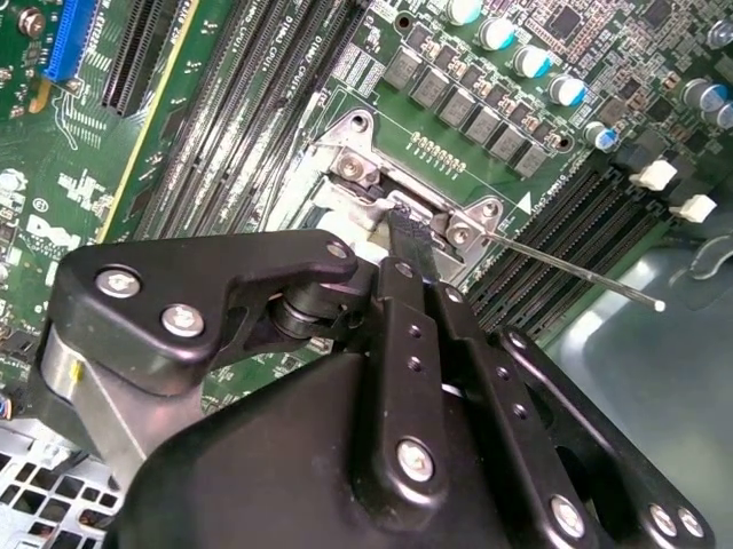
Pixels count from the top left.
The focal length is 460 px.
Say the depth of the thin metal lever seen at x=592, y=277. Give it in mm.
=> 116 millimeters.
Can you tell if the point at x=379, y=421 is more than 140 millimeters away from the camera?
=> no
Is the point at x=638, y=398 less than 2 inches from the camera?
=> no
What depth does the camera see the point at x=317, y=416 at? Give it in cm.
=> Around 7.1 centimeters.
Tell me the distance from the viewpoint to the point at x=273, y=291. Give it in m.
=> About 0.097 meters.
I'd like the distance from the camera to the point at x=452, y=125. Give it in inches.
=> Its depth is about 5.6 inches.
